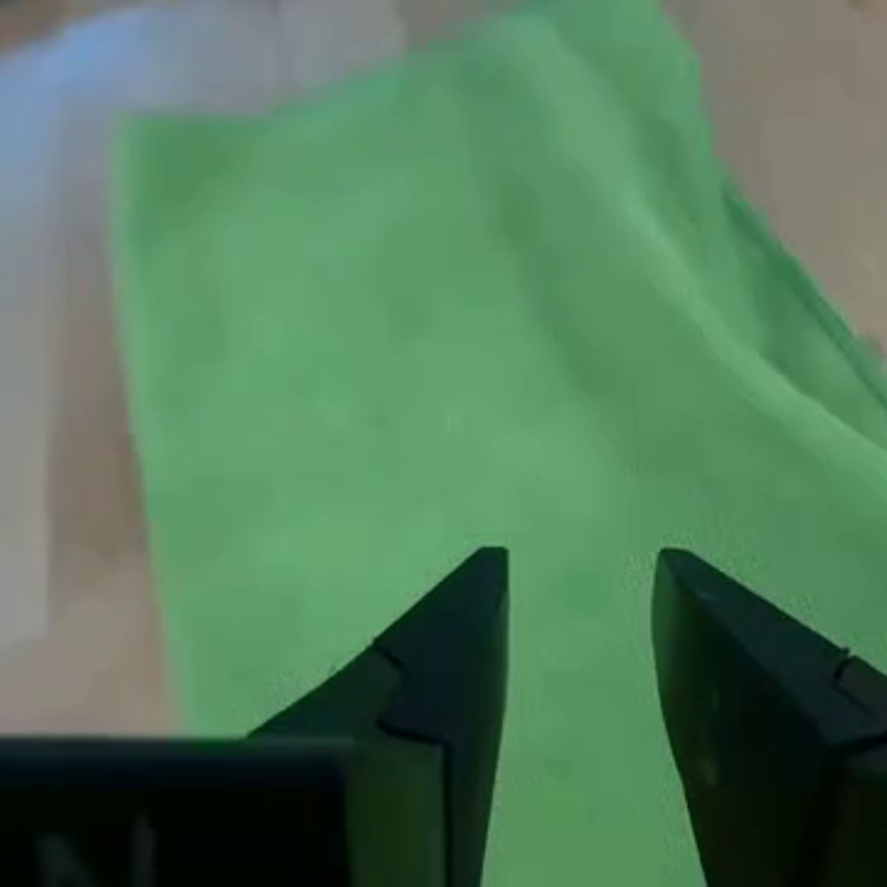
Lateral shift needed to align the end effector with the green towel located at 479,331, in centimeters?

left: 1.9

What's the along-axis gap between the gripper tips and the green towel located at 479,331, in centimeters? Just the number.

13.0

